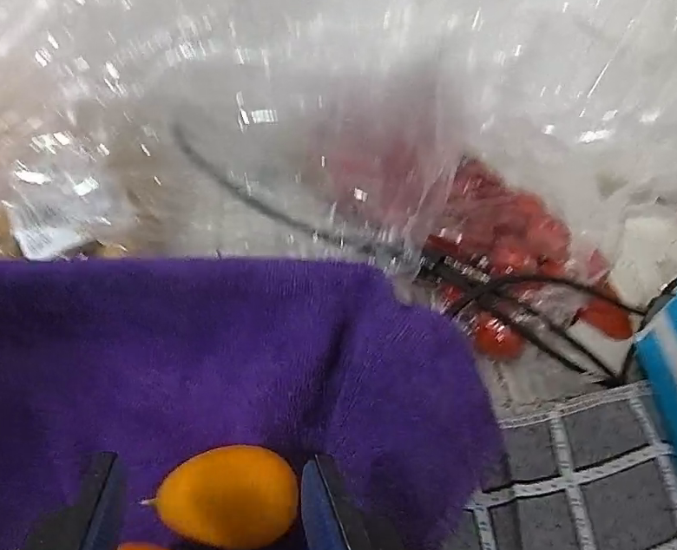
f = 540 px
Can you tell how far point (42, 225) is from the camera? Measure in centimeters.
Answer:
Roughly 20.8 cm from the viewpoint.
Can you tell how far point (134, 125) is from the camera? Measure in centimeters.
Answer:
Roughly 18.2 cm from the viewpoint.
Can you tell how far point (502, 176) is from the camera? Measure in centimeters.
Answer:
Roughly 27.7 cm from the viewpoint.
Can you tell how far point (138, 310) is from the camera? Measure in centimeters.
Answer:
Roughly 19.0 cm from the viewpoint.
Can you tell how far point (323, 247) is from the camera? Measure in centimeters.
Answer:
Roughly 21.6 cm from the viewpoint.
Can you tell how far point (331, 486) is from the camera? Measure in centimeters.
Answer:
Roughly 9.9 cm from the viewpoint.
